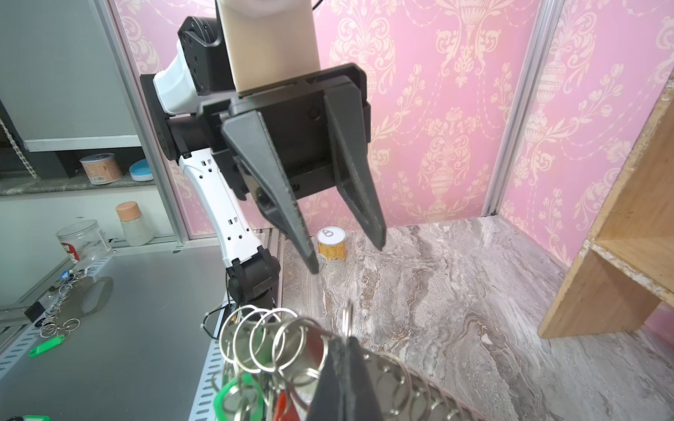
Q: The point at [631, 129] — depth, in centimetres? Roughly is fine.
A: 50 centimetres from the camera.
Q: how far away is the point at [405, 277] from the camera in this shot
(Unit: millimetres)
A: Approximately 616 millimetres.
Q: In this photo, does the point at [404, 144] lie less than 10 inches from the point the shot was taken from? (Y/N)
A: N
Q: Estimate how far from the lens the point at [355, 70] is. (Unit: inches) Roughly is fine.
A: Depth: 6 inches.
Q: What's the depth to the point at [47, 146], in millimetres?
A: Roughly 665 millimetres.
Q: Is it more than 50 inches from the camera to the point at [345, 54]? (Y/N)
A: N
